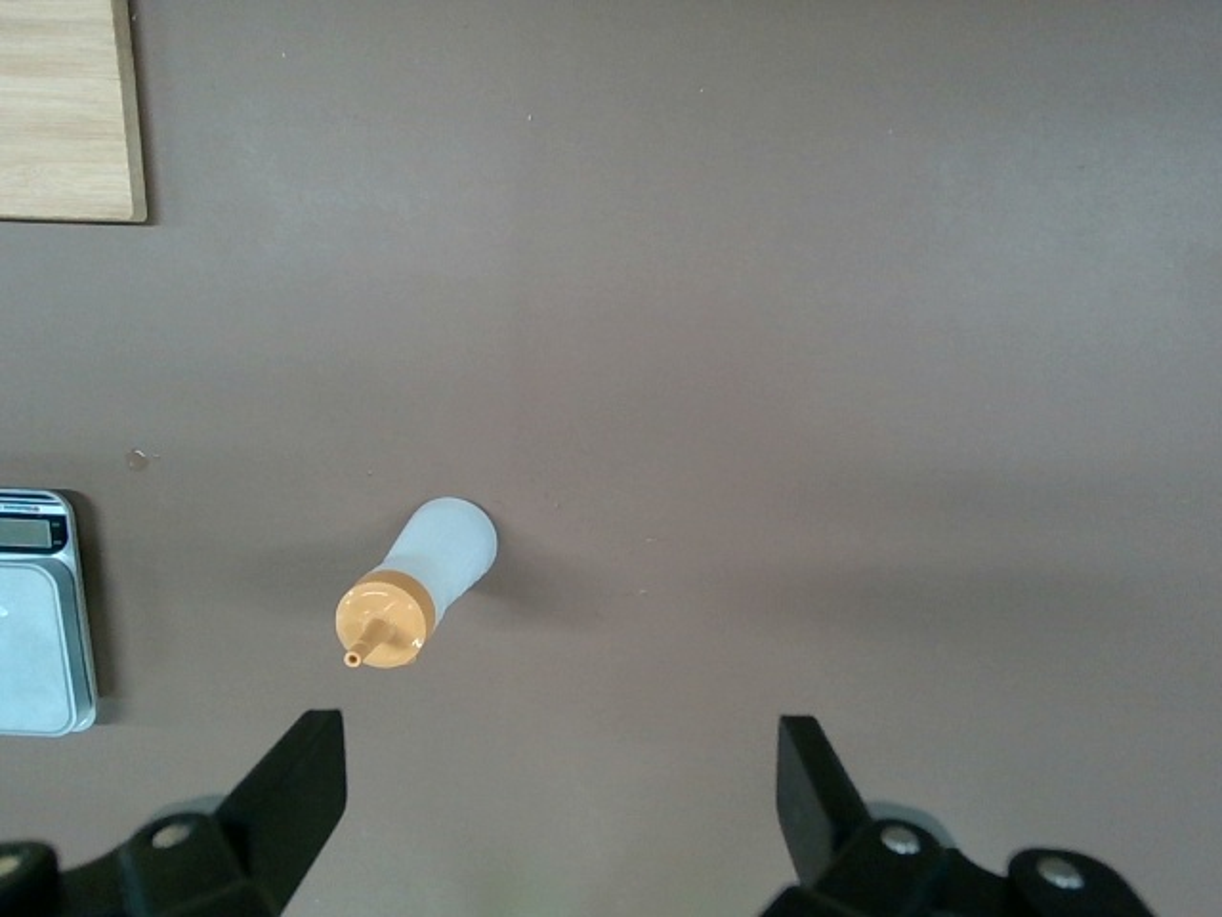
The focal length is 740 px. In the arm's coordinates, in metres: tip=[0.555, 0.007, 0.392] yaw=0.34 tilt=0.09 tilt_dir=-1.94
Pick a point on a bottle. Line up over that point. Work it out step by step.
Bottle: pixel (443, 549)
Going straight down, the gripper lands at: (625, 446)
Offset right in the image: about -0.117 m
Offset up in the image: about -0.054 m
Image right, in the arm's axes = (cos(yaw), sin(yaw)) = (cos(0.34), sin(0.34)) = (0.943, 0.333)
Image up, in the arm's axes = (-sin(yaw), cos(yaw)) = (-0.333, 0.943)
Move = offset right * image right + offset up * image up = -0.117 * (0.943, 0.333) + (-0.054) * (-0.333, 0.943) = (-0.092, -0.090) m
New position = tip + move = (0.555, 0.007) + (-0.092, -0.090) = (0.463, -0.083) m
Length of the move = sqrt((-0.092)^2 + (-0.090)^2) = 0.129 m
Lined up before the move (within 0.02 m)? 0.129 >= 0.02, so no
